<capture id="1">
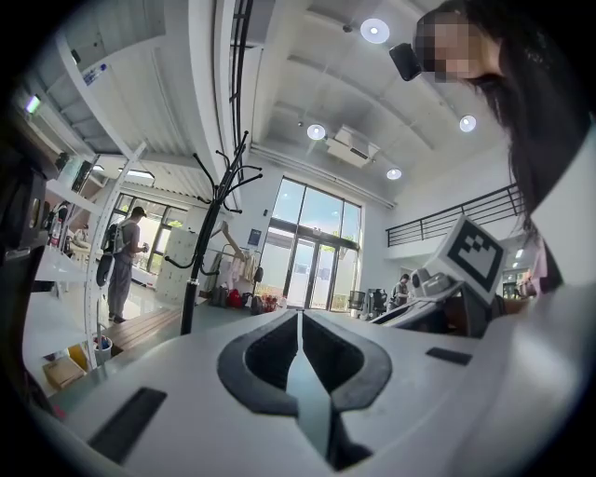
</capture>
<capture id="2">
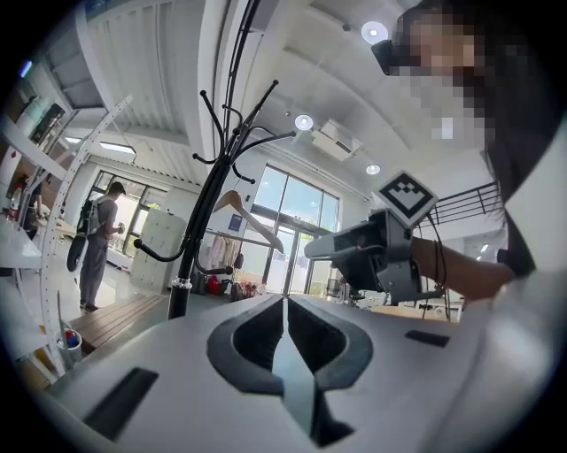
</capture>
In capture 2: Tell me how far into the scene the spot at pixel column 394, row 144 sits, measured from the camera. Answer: Approx. 356 centimeters.
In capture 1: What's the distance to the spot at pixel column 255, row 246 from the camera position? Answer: Approx. 384 centimeters.
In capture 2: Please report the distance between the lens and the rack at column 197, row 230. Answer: Approx. 32 centimeters.
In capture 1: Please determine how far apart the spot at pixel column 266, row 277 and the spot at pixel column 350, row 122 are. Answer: Approx. 532 centimeters.
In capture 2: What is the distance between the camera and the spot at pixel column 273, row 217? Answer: Approx. 427 centimeters.
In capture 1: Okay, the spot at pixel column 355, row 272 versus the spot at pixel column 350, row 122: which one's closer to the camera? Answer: The spot at pixel column 350, row 122.
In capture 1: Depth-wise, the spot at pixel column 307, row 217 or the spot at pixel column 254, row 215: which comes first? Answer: The spot at pixel column 254, row 215.
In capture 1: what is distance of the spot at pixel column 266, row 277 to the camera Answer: Approx. 393 centimeters.
